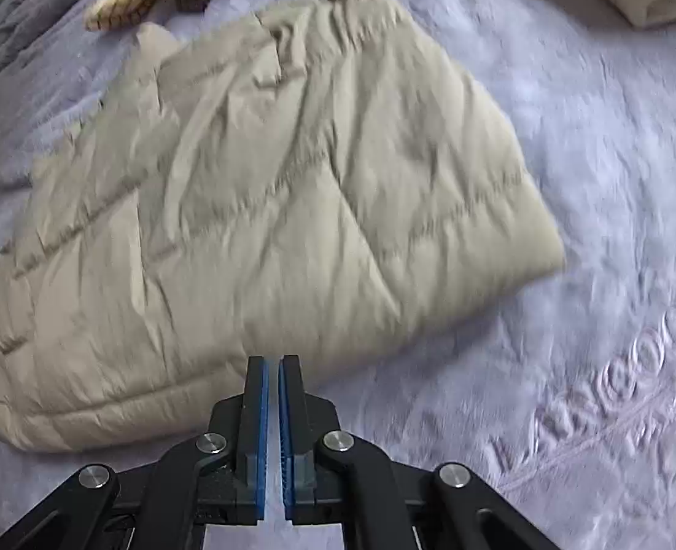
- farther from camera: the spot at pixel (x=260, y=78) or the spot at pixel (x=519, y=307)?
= spot at pixel (x=260, y=78)
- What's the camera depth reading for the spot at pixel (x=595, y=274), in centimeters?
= 16.6
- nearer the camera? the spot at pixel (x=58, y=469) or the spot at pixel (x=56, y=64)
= spot at pixel (x=58, y=469)
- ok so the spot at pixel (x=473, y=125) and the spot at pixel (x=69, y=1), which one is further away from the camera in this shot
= spot at pixel (x=69, y=1)
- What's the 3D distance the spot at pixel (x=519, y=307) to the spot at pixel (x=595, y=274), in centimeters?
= 4.8
